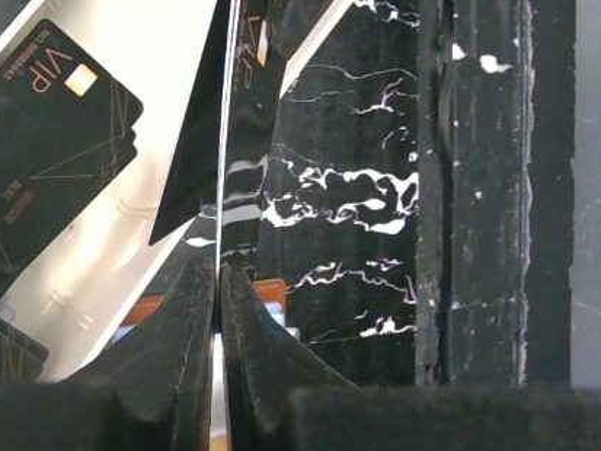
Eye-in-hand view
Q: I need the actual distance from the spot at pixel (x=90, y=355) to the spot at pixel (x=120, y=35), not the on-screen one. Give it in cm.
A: approx. 16.3 centimeters
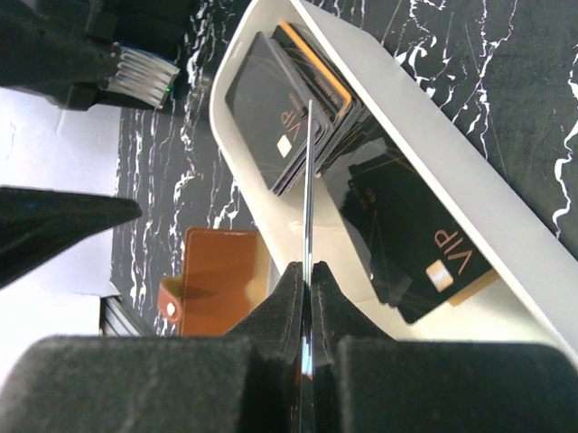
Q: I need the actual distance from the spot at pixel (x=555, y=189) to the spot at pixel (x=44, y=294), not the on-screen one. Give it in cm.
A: approx. 73.5 centimeters
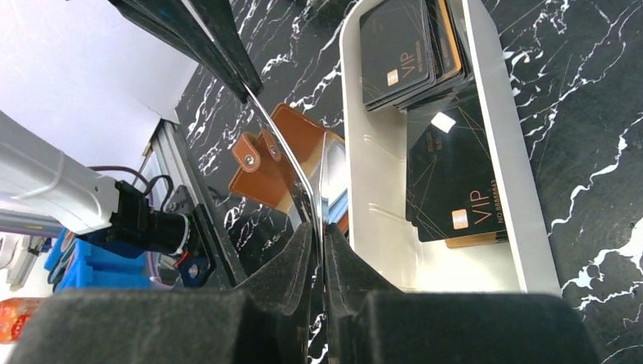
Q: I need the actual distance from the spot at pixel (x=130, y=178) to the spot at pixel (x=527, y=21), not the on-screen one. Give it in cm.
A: approx. 79.0 centimeters
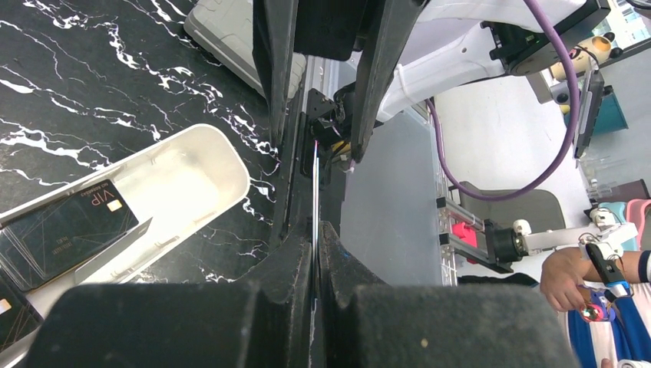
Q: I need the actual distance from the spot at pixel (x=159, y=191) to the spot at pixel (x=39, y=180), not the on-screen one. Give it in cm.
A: approx. 11.6 centimeters
